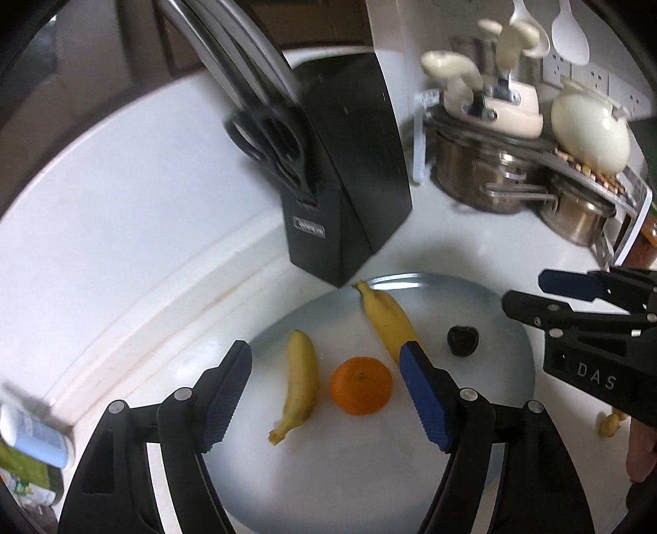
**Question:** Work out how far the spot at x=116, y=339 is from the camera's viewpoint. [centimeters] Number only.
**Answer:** 21.6

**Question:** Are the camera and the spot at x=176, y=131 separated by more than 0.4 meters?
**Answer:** Nope

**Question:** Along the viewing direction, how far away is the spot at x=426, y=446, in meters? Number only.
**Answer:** 0.155

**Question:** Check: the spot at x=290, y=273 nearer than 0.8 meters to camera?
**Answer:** Yep

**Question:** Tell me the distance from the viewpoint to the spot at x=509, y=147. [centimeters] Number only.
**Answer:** 24.5

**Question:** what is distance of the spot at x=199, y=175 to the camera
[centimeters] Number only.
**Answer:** 21.8

